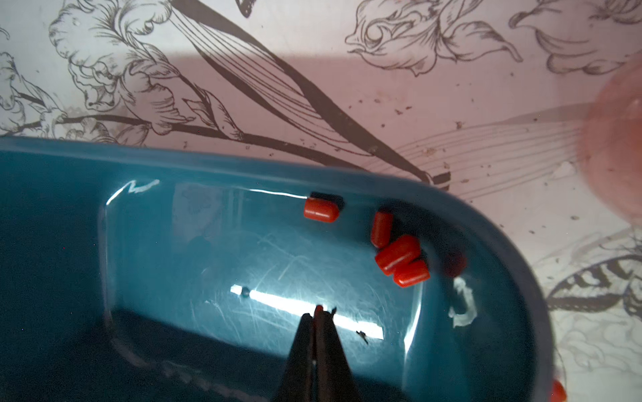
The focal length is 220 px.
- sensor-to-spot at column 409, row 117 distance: 12.1 centimeters
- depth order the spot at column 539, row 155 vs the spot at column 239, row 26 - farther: the spot at column 239, row 26
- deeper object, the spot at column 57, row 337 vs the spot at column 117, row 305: the spot at column 117, row 305
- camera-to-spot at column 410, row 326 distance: 13.0 centimeters
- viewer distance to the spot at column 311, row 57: 12.7 centimeters
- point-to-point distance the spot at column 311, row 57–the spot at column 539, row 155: 12.6 centimeters
